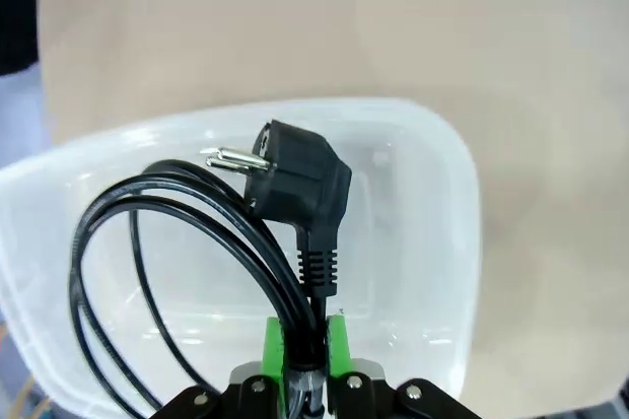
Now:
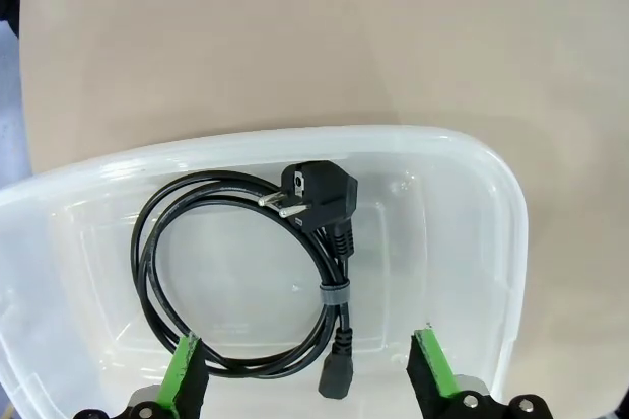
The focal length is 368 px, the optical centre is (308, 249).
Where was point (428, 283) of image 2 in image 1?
[413, 251]
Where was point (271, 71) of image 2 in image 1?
[261, 51]
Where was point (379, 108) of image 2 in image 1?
[362, 83]
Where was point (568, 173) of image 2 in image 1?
[555, 148]
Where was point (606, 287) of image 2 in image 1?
[599, 266]
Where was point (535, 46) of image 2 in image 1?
[519, 21]
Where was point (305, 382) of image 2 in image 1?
hidden
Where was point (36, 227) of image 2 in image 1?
[51, 198]
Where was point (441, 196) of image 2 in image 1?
[424, 167]
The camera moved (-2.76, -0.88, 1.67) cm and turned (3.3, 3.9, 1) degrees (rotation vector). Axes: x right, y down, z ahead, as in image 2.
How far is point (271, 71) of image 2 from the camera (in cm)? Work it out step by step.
In image 1: (261, 51)
Lens distortion: too large to triangulate
Estimated depth ≈ 22.2 cm
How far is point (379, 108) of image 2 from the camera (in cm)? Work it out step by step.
In image 1: (362, 83)
Lens distortion: too large to triangulate
Estimated depth ≈ 22.5 cm
